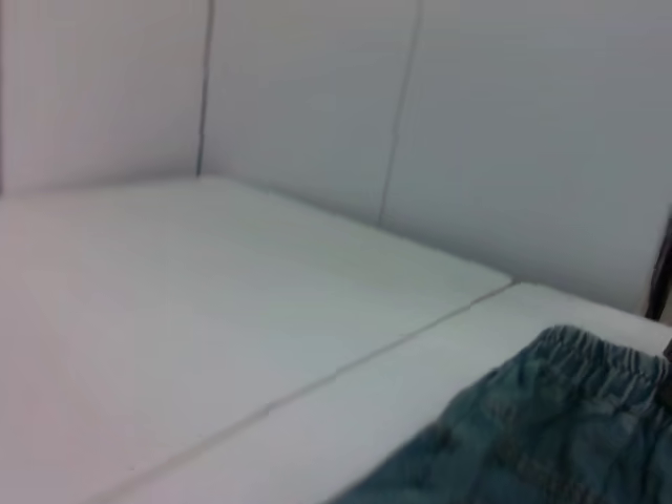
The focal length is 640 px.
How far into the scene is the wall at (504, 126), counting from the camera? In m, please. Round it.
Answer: That's 0.84 meters.
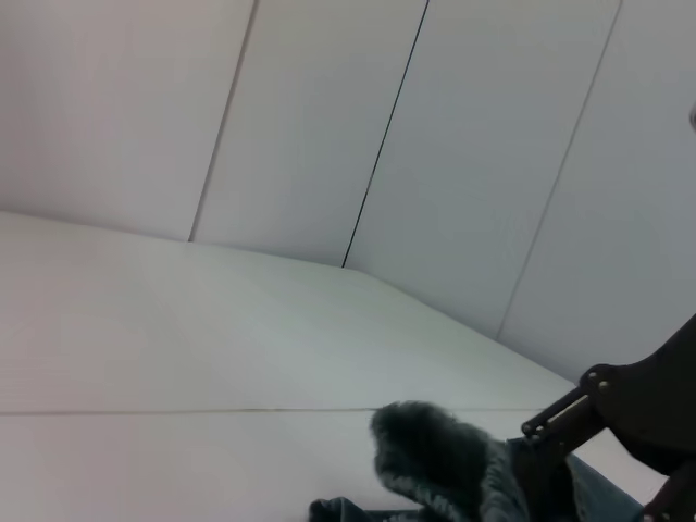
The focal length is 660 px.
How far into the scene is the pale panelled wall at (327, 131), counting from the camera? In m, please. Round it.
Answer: That's 1.20 meters.
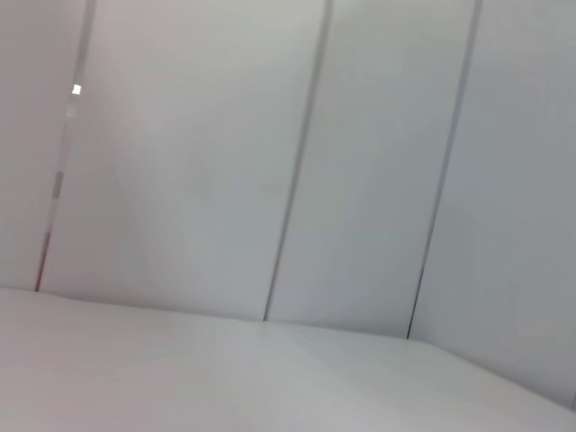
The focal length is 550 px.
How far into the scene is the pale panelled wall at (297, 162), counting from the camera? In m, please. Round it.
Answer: That's 1.03 meters.
